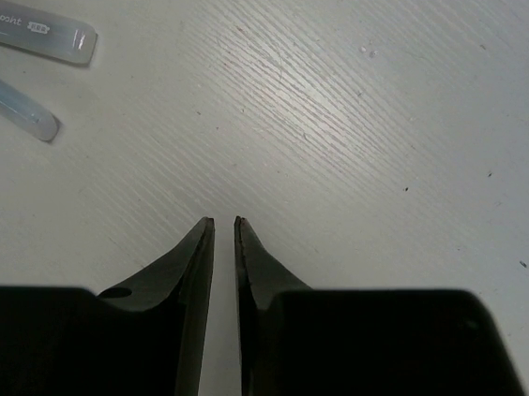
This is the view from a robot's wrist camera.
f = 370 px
150mm forward along the gripper axis — would that still leave it short of the pen at <25, 112>? Return a boolean. -> false
Relative to where the hand is now, is the pen at <25, 112> left or right? -> left
